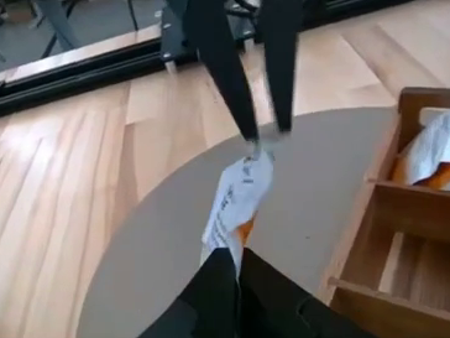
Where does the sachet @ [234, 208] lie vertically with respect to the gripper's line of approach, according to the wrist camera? 0.6in up
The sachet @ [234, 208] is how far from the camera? 4.4in
